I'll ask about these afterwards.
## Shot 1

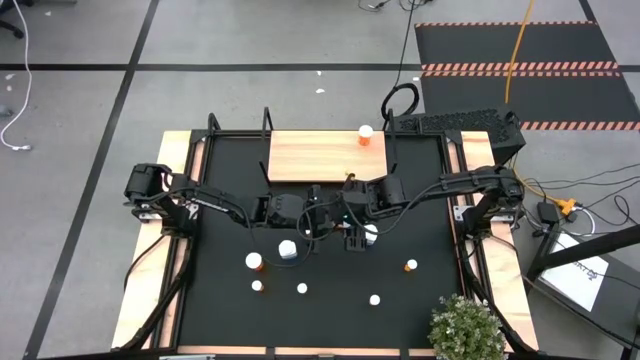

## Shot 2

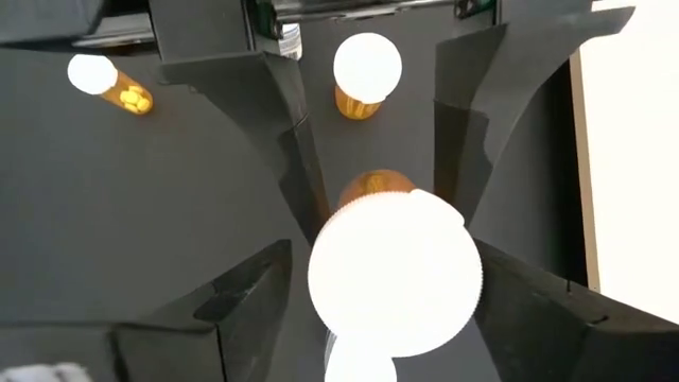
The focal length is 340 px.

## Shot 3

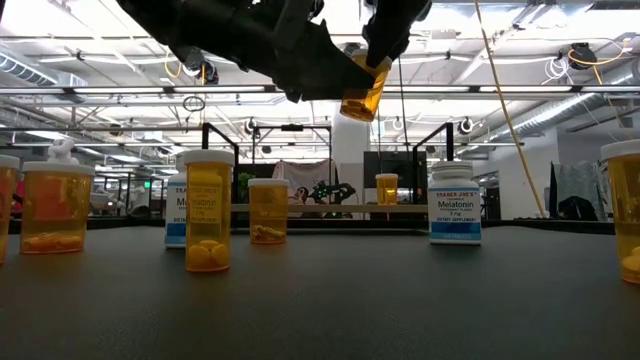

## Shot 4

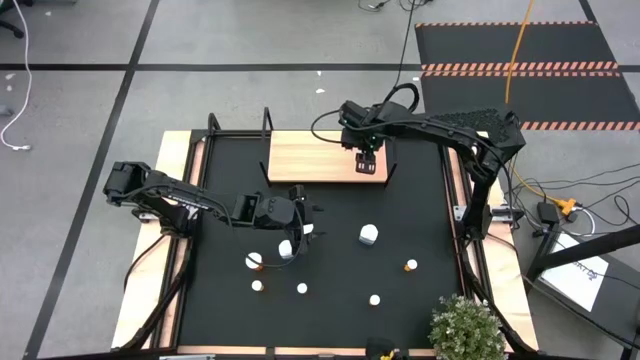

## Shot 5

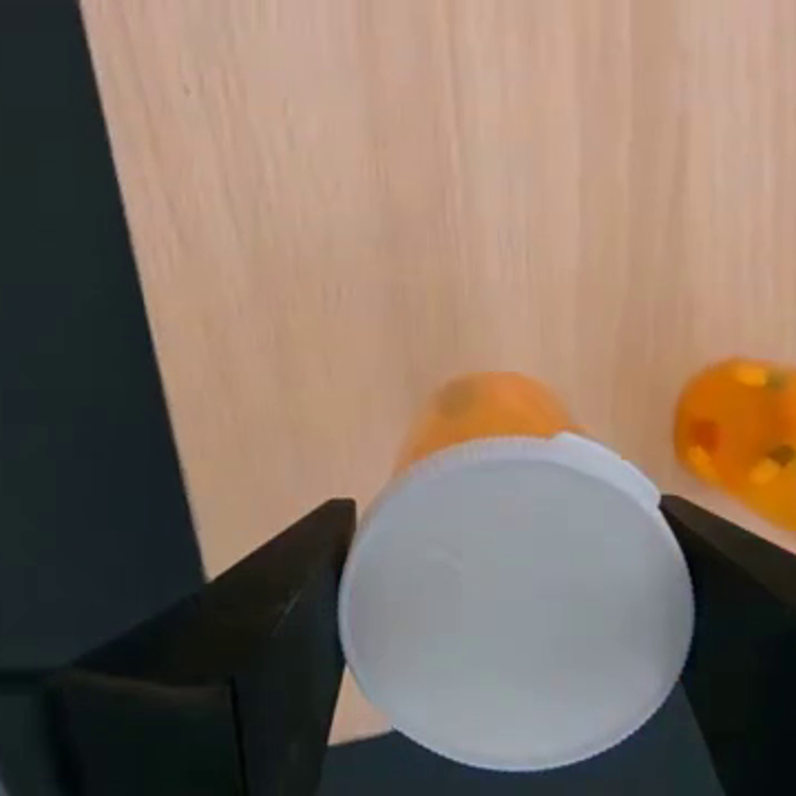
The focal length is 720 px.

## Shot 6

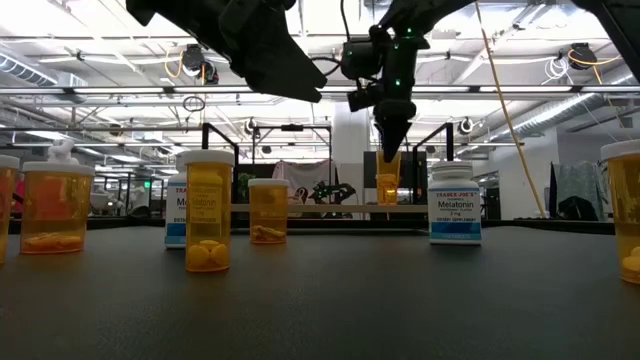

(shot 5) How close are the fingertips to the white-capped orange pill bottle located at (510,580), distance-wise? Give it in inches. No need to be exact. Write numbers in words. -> One inch.
